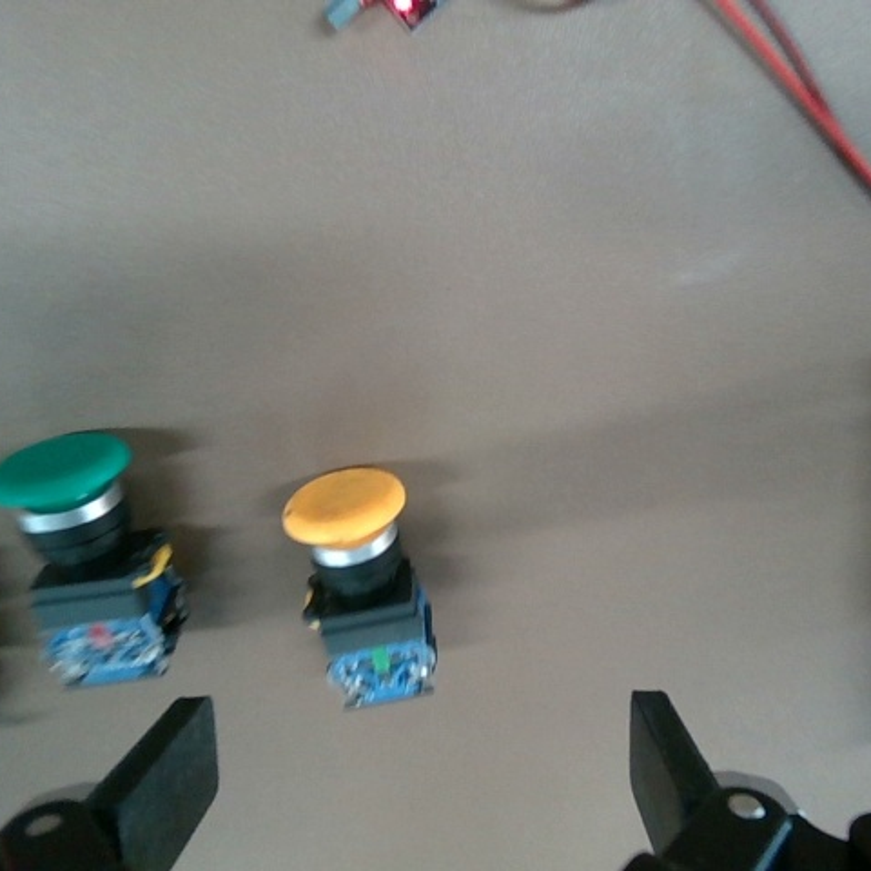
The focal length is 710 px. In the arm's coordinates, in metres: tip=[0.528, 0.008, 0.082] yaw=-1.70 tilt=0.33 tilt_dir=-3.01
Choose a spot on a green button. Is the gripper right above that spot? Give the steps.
Green button: pixel (60, 472)
Where the gripper would land: (419, 516)
Offset right in the image ≈ -0.105 m
Offset up in the image ≈ 0.035 m
Image right, in the arm's axes = (cos(yaw), sin(yaw)) = (cos(-1.70), sin(-1.70)) = (-0.129, -0.992)
Image up, in the arm's axes = (-sin(yaw), cos(yaw)) = (0.992, -0.129)
Move = offset right · image right + offset up · image up = -0.105 · (-0.129, -0.992) + 0.035 · (0.992, -0.129) = (0.048, 0.100) m
New position = tip + move = (0.528, 0.008) + (0.048, 0.100) = (0.576, 0.108) m
Length of the move = √(0.048² + 0.100²) = 0.111 m
Lined up (within 0.02 m)? 0.111 ≥ 0.02, so no
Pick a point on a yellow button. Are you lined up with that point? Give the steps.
Yellow button: pixel (347, 507)
Where the gripper would land: (419, 516)
Offset right in the image ≈ -0.022 m
Offset up in the image ≈ 0.019 m
Image right, in the arm's axes = (cos(yaw), sin(yaw)) = (cos(-1.70), sin(-1.70)) = (-0.129, -0.992)
Image up, in the arm's axes = (-sin(yaw), cos(yaw)) = (0.992, -0.129)
Move = offset right · image right + offset up · image up = -0.022 · (-0.129, -0.992) + 0.019 · (0.992, -0.129) = (0.022, 0.019) m
New position = tip + move = (0.528, 0.008) + (0.022, 0.019) = (0.550, 0.027) m
Length of the move = √(0.022² + 0.019²) = 0.029 m
Lined up (within 0.02 m)? 0.029 ≥ 0.02, so no
